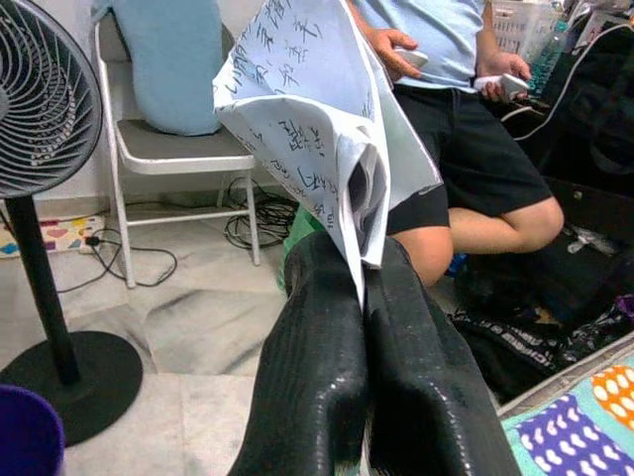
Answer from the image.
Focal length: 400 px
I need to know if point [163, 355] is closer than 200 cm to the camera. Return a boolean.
True
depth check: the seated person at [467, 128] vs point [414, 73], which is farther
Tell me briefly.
The seated person at [467, 128].
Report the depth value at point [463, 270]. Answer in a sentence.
It's about 120.4 cm away.
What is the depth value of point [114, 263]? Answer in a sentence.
Point [114, 263] sits about 115.1 cm away.
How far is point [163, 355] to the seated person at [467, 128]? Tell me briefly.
Straight line: 86.1 cm.
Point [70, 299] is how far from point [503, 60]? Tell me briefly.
Just about 119.2 cm.
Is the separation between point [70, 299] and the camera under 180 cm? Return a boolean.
True
